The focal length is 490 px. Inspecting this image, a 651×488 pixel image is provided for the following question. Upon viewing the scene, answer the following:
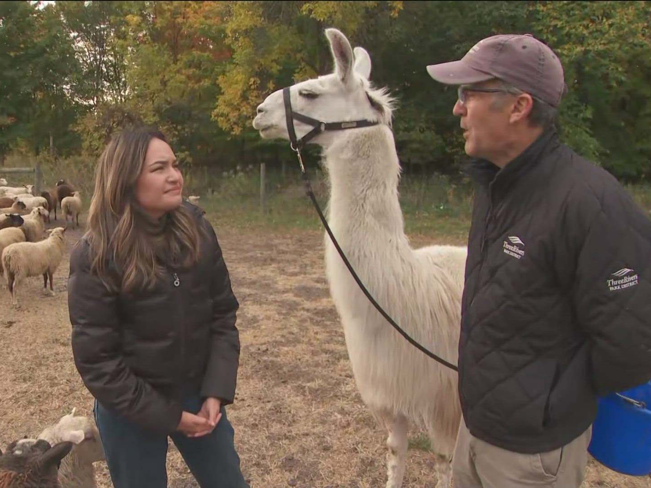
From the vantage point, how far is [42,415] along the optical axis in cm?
384

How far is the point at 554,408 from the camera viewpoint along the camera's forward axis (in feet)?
4.67

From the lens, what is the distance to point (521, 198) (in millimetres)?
1454

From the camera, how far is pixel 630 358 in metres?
1.30

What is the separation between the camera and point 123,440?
6.02 ft

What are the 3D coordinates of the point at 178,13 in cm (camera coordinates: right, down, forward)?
(-595, -933, 1941)

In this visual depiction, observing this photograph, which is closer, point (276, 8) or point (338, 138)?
point (338, 138)

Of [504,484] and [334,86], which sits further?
[334,86]

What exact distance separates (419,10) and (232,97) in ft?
22.0

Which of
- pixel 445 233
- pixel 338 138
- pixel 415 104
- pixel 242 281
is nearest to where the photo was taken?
pixel 338 138

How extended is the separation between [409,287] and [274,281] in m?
5.27

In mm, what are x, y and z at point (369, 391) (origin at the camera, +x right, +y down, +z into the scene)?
(237, 813, 2683)

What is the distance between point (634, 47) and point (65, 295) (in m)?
16.3

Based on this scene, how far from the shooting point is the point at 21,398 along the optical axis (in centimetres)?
407

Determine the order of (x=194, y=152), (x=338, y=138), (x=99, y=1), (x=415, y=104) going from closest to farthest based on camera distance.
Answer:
(x=338, y=138)
(x=415, y=104)
(x=194, y=152)
(x=99, y=1)

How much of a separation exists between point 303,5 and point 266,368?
12.5 meters

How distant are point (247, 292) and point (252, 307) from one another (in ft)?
2.19

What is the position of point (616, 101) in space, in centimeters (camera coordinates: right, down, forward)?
(1119, -549, 1929)

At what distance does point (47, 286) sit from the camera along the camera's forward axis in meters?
7.32

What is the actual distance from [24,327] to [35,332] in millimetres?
261

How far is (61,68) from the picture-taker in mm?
26695

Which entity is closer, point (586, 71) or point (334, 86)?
point (334, 86)

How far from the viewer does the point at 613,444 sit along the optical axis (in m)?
1.70
